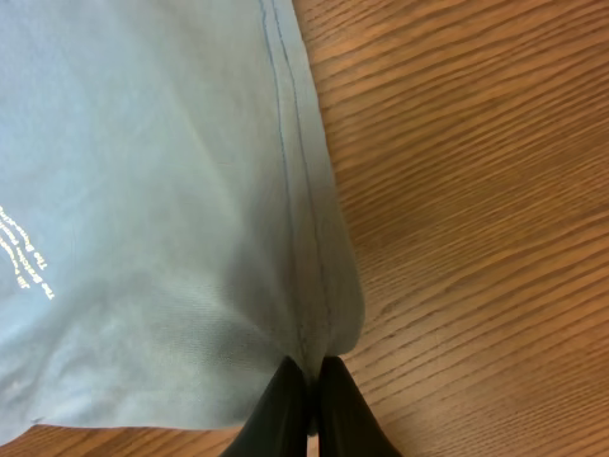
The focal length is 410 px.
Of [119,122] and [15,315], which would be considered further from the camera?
[15,315]

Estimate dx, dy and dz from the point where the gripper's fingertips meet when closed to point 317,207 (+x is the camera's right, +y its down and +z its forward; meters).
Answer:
(0.007, -0.048, 0.170)

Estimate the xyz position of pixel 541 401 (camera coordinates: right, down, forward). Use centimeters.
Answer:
(17.1, 12.5, 29.2)

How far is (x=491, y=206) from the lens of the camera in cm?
26.3

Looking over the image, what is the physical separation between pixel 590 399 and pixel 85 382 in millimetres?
359

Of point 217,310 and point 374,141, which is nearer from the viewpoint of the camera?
point 374,141

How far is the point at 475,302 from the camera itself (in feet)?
0.911

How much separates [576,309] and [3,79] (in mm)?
400

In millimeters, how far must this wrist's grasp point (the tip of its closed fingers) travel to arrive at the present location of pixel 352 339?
197

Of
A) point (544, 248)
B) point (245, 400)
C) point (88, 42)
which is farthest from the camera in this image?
point (245, 400)

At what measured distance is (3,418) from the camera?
29.8cm

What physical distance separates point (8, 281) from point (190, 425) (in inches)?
6.31

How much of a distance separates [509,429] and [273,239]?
22.2 cm

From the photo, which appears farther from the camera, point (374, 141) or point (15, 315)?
point (15, 315)

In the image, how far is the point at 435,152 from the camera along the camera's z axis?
257 mm

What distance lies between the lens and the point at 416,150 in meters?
0.258

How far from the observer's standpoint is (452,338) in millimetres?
283

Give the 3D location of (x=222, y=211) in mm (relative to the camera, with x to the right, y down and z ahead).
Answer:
(-52, -11, 261)

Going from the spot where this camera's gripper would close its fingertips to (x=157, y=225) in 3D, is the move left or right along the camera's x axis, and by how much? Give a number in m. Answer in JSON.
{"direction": "left", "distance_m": 0.095}

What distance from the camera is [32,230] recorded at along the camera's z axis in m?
0.271

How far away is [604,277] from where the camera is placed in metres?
0.272

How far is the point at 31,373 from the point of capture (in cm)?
28.9

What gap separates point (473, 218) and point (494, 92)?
79 millimetres

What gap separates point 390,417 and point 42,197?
0.922 ft

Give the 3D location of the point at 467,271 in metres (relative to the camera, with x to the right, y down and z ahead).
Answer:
(0.109, 0.028, 0.273)

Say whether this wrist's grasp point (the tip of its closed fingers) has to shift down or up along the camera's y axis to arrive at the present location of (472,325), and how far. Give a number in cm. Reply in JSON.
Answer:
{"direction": "down", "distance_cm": 3.2}

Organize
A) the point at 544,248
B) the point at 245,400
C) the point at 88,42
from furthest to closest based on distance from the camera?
the point at 245,400 > the point at 544,248 > the point at 88,42
